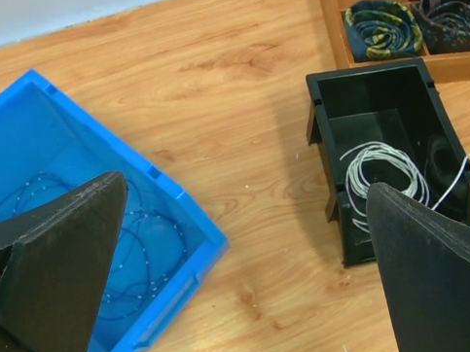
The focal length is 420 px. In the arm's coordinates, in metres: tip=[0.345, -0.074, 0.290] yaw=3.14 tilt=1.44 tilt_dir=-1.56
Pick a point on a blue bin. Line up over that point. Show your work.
Blue bin: at (31, 147)
Where the gripper would land: (269, 317)
Error right in the picture ≈ -0.240 m
Error up in the picture ≈ 0.151 m
Picture right, in the arm's axes = (cos(yaw), sin(yaw)) = (cos(3.14), sin(3.14)) = (-1.000, 0.002)
Picture up, in the arm's axes = (-sin(yaw), cos(yaw)) = (-0.002, -1.000)
Move = error right × picture right + error up × picture up = -0.240 × (-1.000, 0.002) + 0.151 × (-0.002, -1.000) = (0.240, -0.151) m
New position = tip + move = (0.345, -0.074) + (0.240, -0.151) = (0.585, -0.225) m
Distance to move = √(0.240² + (-0.151)²) = 0.284 m
Lined up already (within 0.02 m)? 0.284 ≥ 0.02, so no
